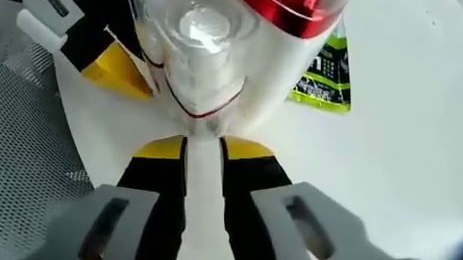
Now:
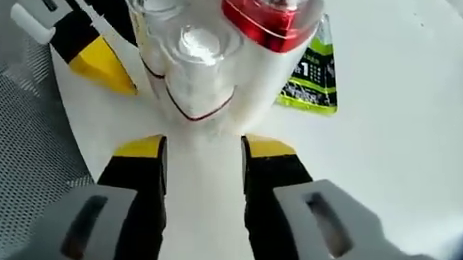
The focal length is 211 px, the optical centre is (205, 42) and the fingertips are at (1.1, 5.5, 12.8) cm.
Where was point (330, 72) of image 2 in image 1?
[344, 68]
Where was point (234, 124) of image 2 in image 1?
[242, 121]
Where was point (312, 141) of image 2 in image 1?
[324, 139]
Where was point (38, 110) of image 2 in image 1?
[36, 99]
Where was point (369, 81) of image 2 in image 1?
[382, 79]
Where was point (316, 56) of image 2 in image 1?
[329, 50]
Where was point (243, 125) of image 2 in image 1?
[253, 122]
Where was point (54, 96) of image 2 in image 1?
[53, 87]
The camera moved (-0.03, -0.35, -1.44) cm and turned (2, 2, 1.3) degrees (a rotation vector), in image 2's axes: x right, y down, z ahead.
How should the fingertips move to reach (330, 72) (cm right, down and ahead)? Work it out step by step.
Same point in image 1: (344, 68)
Lens distortion: too large to triangulate
Estimated depth: about 20.3 cm
Right of the camera: about 13.9 cm
Down from the camera: about 3.3 cm
Offset = (right, down, depth) - fingertips = (13.9, 3.3, 20.3) - (1.1, 5.5, 12.8) = (12.8, -2.2, 7.5) cm
Between the fingers? no
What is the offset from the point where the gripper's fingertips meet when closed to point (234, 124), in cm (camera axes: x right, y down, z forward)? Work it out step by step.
Same point in image 1: (242, 121)
Lens distortion: small
With the camera's turn undone = (242, 121) rotated by (-2, -2, -1.3) degrees = (237, 128)
Shift in y = 128 - 124 = 4 px, too small to triangulate
Estimated depth: about 14.5 cm
Right of the camera: about 2.1 cm
Down from the camera: about 6.0 cm
Offset = (right, down, depth) - fingertips = (2.1, 6.0, 14.5) - (1.1, 5.5, 12.8) = (1.0, 0.5, 1.7) cm
Between the fingers? no
